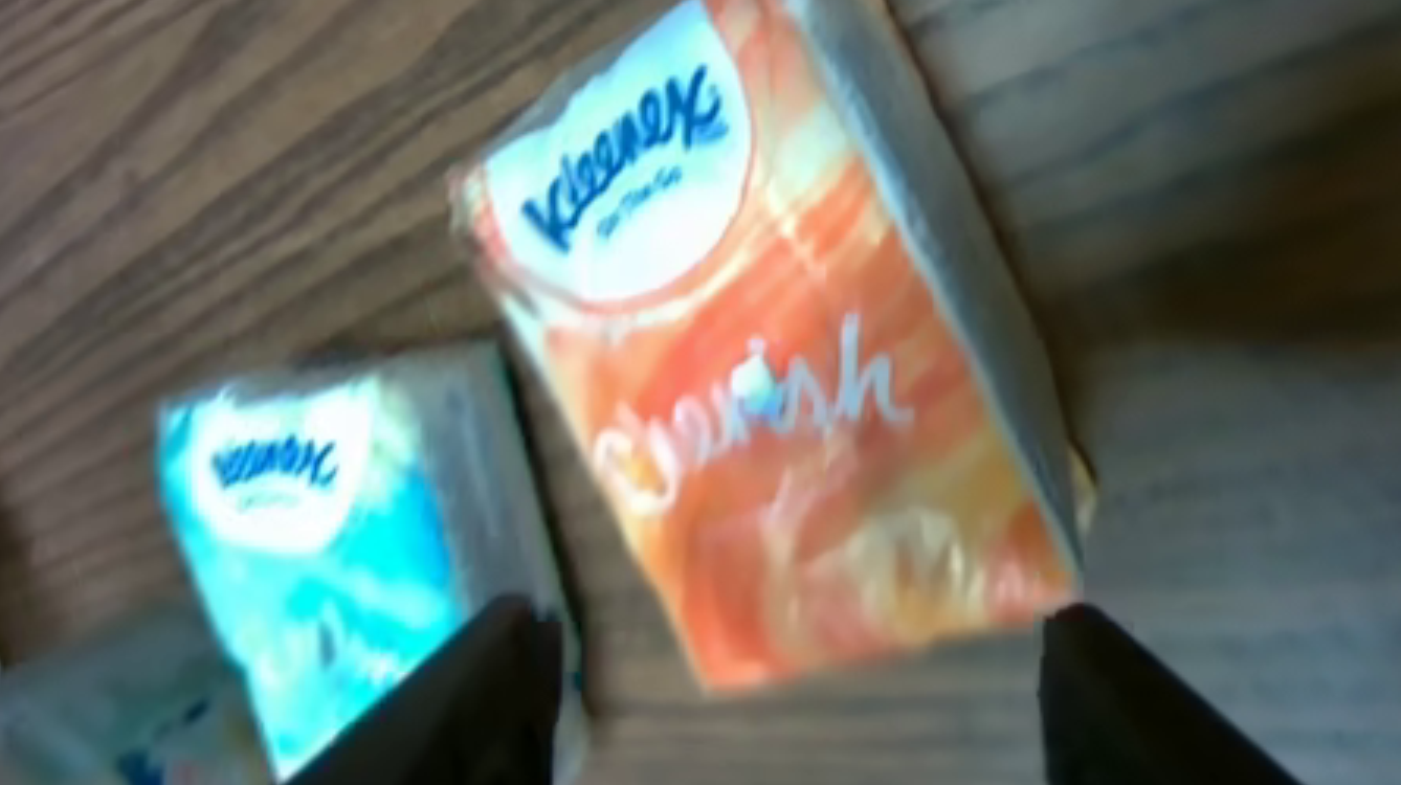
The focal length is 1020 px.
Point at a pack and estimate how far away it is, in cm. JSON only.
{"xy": [783, 346], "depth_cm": 10.8}
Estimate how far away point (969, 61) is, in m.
0.121
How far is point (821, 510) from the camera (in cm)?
11.2
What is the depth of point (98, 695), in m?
0.164
